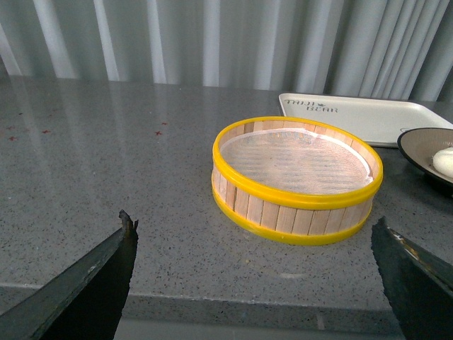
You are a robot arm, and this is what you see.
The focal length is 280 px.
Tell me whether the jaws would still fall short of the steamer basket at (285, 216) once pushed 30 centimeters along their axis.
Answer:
no
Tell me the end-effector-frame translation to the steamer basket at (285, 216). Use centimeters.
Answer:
Move 5.4 centimeters to the right, 11.8 centimeters down and 15.9 centimeters forward.
